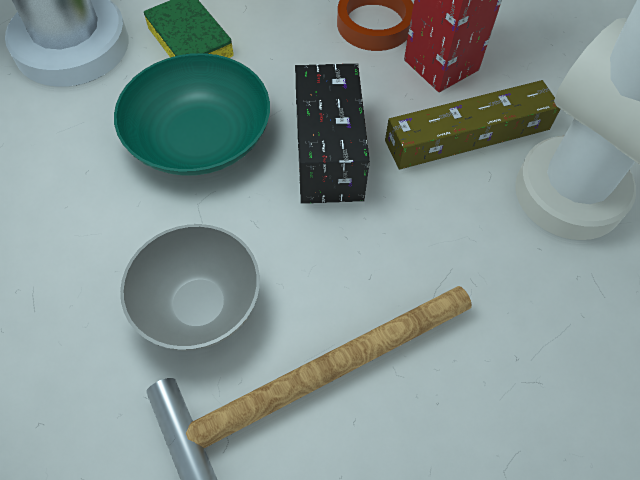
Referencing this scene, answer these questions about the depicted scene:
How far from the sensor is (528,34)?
2.570 ft

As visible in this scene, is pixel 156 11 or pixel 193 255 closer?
pixel 193 255

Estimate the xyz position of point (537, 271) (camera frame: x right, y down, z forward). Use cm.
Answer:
(22.1, 3.2, 61.1)

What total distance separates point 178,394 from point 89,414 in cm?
8.5

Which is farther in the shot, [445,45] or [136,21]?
[136,21]

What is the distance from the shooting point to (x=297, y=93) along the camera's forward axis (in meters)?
0.631

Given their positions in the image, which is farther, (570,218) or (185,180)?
(185,180)

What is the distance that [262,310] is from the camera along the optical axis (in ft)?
1.924

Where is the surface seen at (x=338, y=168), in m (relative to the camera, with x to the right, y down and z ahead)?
(0.018, -0.071, 0.596)

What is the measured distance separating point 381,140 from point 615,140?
25.7 cm

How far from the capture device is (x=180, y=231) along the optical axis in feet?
1.901

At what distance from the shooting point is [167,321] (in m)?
0.574

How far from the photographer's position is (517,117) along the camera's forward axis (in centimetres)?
66.0

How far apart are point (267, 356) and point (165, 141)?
11.08 inches

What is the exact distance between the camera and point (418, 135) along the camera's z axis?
25.44 inches

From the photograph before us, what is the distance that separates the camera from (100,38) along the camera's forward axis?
0.721 meters

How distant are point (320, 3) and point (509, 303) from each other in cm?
47.5
